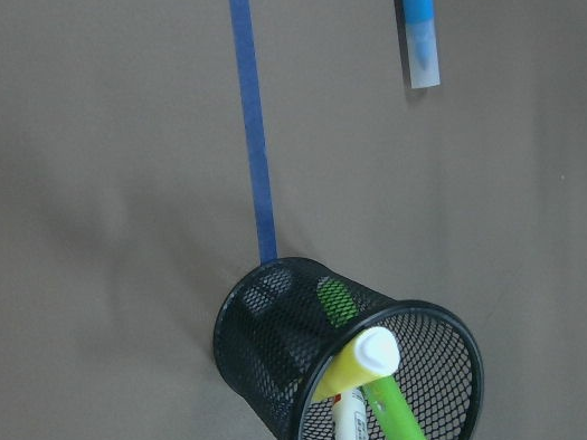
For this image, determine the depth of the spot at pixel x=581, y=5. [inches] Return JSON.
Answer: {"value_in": 13.7}
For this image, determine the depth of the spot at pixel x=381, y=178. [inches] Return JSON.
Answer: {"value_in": 11.6}
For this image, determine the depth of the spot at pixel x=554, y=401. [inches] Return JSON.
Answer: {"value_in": 15.7}
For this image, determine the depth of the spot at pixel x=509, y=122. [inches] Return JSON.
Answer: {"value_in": 13.1}
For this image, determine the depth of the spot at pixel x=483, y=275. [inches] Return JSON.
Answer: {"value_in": 13.5}
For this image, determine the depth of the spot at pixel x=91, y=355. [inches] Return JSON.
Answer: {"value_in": 9.3}
